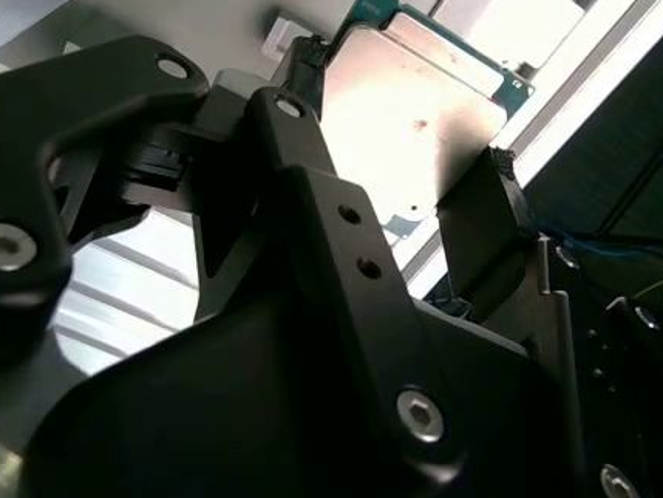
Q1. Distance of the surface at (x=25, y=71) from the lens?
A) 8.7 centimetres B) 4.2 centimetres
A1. A)

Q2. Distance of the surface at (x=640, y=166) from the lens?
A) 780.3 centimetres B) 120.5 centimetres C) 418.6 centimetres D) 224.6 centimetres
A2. B)

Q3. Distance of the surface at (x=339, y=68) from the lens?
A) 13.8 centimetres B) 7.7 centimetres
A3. A)

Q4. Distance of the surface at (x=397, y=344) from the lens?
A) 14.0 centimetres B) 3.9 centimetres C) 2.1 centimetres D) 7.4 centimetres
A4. D)

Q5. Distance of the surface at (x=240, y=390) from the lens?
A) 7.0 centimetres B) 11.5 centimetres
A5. A)

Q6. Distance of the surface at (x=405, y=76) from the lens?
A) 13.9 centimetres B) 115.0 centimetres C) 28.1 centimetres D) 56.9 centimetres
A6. A)

